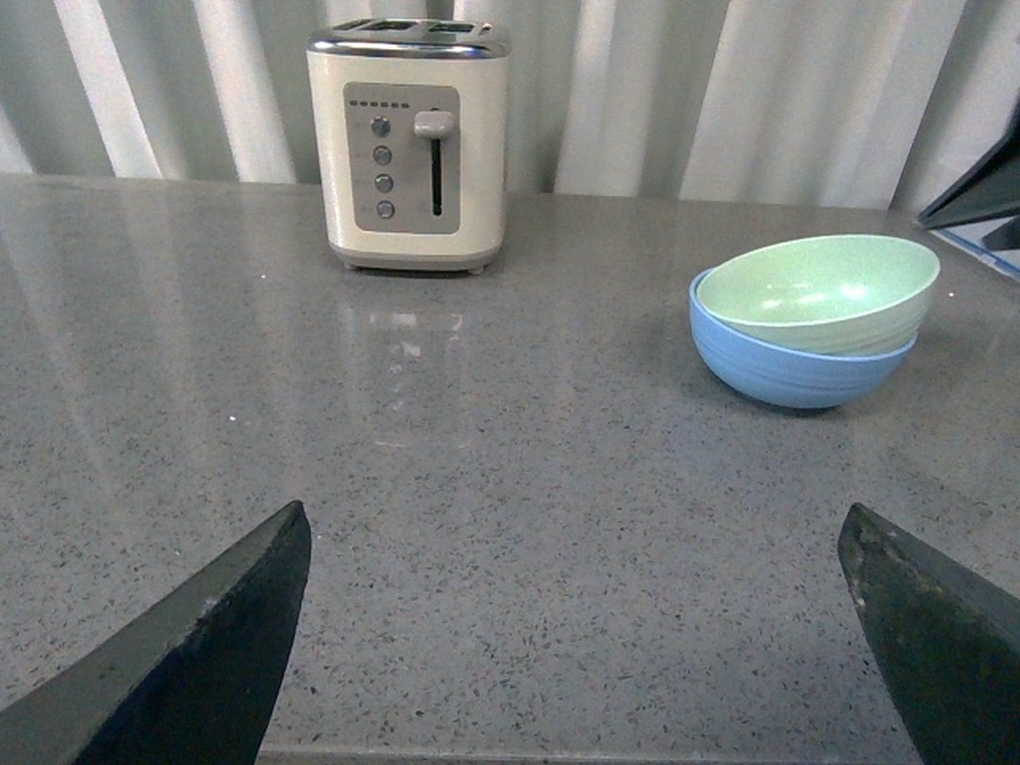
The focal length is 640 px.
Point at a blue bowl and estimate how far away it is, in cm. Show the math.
Pixel: (770, 373)
Edges: (690, 321), (882, 382)
Span in the image = sqrt((882 - 690)^2 + (382 - 321)^2) = 201 px
Real span ≈ 11.3 cm
Depth = focal length * real span / span in the image = 640 * 11.3 / 201 = 36.0 cm
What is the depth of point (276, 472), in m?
0.331
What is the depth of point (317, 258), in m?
0.579
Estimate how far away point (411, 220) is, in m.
0.509
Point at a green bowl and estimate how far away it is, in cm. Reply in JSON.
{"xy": [848, 294], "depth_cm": 42.7}
